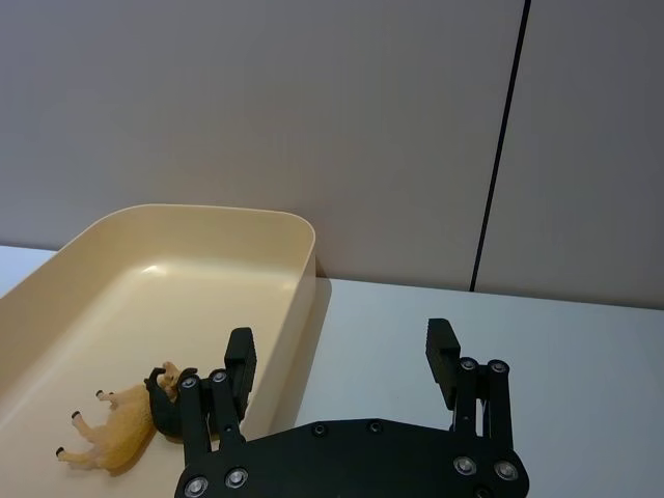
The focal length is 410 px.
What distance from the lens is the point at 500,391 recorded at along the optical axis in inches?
5.62

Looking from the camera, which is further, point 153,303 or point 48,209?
point 48,209

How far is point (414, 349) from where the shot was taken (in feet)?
1.25

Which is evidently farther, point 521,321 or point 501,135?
point 521,321

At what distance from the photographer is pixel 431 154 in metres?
0.35

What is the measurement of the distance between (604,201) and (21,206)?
637 millimetres

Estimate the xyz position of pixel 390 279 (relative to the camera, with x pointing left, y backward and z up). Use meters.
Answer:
(-0.066, -0.454, -0.033)

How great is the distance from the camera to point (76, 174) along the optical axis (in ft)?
1.49

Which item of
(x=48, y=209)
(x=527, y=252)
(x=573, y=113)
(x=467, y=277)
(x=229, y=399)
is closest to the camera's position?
(x=229, y=399)

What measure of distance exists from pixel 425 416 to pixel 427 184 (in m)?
0.20

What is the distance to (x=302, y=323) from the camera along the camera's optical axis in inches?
14.95

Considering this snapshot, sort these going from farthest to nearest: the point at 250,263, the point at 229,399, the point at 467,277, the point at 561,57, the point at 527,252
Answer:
the point at 250,263 → the point at 467,277 → the point at 527,252 → the point at 561,57 → the point at 229,399

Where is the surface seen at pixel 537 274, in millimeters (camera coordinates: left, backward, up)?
(-206, -405, -25)

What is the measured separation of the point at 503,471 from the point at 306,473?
1.97 inches

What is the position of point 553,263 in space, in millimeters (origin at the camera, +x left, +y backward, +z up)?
(-215, -392, -13)

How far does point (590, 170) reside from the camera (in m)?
0.33

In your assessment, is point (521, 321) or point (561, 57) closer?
point (561, 57)

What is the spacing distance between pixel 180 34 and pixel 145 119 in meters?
0.10

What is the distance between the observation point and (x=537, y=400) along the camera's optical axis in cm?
33.5

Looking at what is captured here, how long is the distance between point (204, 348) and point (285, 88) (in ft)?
0.82

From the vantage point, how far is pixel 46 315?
0.38 meters

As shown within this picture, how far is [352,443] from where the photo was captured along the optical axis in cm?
11.1

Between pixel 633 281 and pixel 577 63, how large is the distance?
22.5 cm
